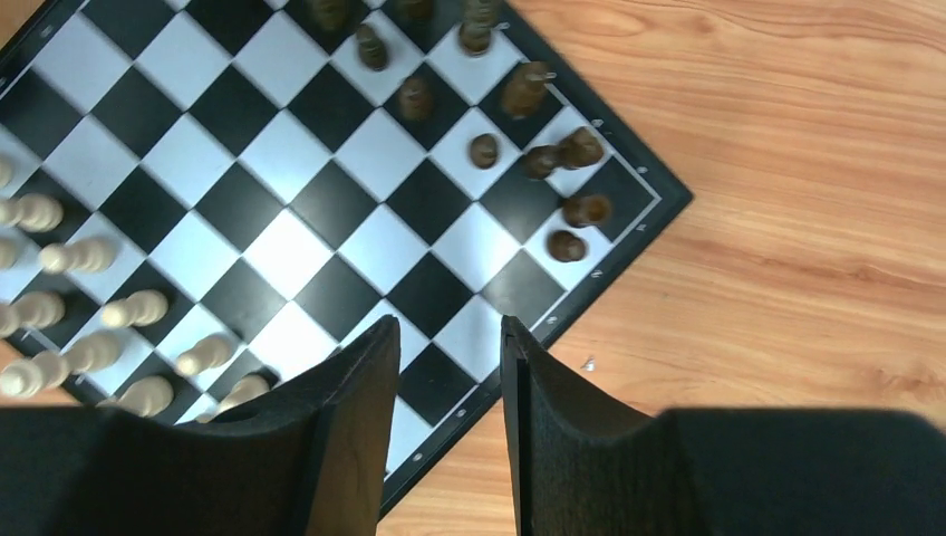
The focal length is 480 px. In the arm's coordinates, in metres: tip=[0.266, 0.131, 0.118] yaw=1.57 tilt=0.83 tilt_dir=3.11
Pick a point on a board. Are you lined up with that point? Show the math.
Board: pixel (303, 211)
Spot straight below the gripper: (450, 298)
Gap right in the image ≈ -0.070 m
Gap up in the image ≈ 0.042 m
Image right, in the arm's axes = (cos(yaw), sin(yaw)) = (cos(1.57), sin(1.57)) = (0.001, 1.000)
Image up, in the arm's axes = (-sin(yaw), cos(yaw)) = (-1.000, 0.001)
Move = gap right * image right + gap up * image up = -0.070 * (0.001, 1.000) + 0.042 * (-1.000, 0.001) = (-0.042, -0.070) m
Goal = tip + move = (0.266, 0.131) + (-0.042, -0.070) = (0.224, 0.061) m
Distance to move = sqrt((-0.042)^2 + (-0.070)^2) = 0.082 m
Lined up (within 0.02 m)? 0.082 >= 0.02, so no
